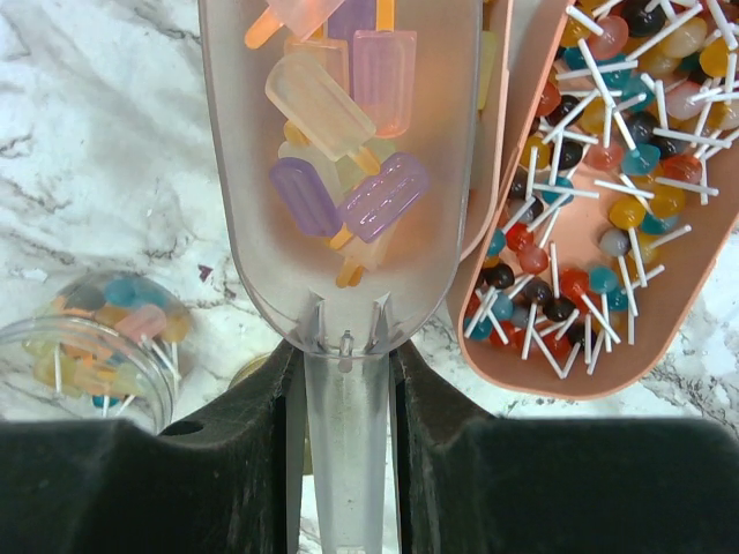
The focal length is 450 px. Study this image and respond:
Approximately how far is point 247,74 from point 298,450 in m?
0.09

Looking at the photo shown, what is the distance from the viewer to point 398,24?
0.10 meters

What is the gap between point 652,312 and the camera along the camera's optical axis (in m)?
0.22

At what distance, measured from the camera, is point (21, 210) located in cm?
21.8

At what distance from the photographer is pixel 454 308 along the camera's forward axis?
20.9cm

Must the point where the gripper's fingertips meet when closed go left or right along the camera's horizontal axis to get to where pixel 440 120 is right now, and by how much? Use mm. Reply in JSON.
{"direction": "right", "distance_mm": 23}

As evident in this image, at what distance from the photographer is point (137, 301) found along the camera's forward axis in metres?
0.22

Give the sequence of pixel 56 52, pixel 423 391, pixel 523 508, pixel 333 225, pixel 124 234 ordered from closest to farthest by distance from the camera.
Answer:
pixel 523 508
pixel 423 391
pixel 333 225
pixel 56 52
pixel 124 234

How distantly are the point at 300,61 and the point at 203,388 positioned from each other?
8.25 inches

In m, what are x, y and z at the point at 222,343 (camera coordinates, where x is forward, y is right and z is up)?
(0.252, -0.084, -0.035)

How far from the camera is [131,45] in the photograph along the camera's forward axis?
0.19 m

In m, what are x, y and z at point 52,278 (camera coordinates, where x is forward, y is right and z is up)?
(0.233, -0.167, 0.001)

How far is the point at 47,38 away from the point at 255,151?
144mm

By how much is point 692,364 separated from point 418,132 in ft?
0.82

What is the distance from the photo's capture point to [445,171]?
0.12 metres

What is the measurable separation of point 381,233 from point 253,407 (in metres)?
0.06

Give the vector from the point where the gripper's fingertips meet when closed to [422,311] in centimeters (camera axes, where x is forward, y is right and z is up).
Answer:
(-1.9, 2.0, 1.1)

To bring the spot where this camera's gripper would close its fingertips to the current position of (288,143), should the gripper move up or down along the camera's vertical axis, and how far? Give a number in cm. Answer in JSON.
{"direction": "up", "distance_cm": 5.6}

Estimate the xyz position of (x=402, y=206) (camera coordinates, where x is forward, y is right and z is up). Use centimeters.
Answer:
(12.9, 0.8, 2.1)

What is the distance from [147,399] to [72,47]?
0.17 metres

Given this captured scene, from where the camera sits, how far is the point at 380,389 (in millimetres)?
132

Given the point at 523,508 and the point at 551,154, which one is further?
the point at 551,154

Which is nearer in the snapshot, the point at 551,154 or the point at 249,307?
the point at 551,154

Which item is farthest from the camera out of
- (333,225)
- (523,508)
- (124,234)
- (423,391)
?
(124,234)

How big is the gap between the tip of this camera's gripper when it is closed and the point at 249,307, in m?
0.11

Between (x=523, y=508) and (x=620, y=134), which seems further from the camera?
(x=620, y=134)

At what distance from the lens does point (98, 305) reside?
8.59 inches
